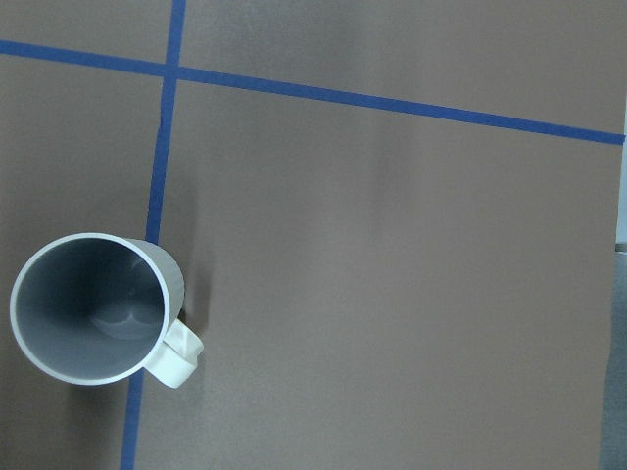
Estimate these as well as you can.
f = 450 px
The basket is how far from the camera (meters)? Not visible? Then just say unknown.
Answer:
unknown
